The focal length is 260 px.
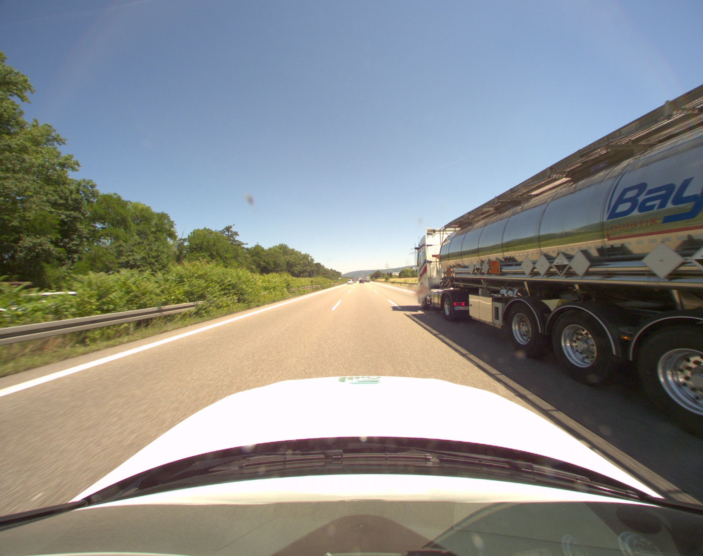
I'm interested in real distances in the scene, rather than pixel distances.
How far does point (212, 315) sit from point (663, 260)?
12321mm

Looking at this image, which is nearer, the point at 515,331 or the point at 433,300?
the point at 515,331

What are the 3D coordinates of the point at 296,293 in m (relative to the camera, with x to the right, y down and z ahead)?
(-5.91, 1.61, 25.97)

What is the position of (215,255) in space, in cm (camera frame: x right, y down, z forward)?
(-3108, -466, 5786)

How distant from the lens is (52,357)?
522cm

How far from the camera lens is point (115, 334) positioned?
7.02m

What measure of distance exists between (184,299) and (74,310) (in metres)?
3.16

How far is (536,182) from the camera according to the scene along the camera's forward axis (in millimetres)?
5252

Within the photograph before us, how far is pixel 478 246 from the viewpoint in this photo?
7.37 metres

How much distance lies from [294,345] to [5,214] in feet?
115

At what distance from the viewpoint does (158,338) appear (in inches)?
291

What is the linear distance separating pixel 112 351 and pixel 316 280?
36.6m

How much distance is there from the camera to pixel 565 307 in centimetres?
406

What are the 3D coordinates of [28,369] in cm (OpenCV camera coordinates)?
(-591, 166, 474)

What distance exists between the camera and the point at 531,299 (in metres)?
5.86

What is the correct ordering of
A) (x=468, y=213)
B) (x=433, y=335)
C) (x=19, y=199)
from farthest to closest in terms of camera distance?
(x=19, y=199) > (x=468, y=213) > (x=433, y=335)

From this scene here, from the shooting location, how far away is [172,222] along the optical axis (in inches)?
1980

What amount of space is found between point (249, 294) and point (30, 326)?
9.36m

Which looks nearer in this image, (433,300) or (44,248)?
(433,300)

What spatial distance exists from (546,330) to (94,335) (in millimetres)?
10129

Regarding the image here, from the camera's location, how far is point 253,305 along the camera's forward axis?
48.5 ft

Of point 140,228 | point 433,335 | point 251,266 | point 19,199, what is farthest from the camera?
point 251,266

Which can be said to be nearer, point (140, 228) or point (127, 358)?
point (127, 358)
